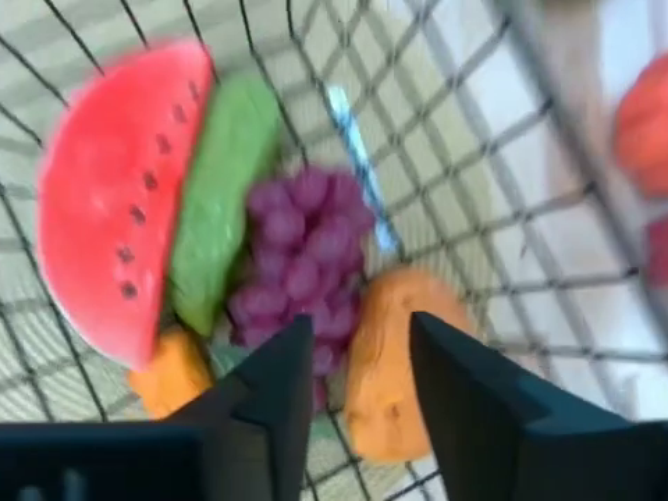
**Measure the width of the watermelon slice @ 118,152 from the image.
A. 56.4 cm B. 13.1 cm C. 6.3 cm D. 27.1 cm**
C.

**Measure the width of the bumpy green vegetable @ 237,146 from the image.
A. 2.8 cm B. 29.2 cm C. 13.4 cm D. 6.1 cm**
A.

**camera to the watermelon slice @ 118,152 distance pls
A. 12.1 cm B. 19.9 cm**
B.

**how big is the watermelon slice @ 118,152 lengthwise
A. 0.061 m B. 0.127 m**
B.

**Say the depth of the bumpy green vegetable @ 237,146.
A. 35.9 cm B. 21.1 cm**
B.

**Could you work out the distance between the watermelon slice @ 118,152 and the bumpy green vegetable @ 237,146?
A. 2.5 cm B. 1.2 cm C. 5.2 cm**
C.

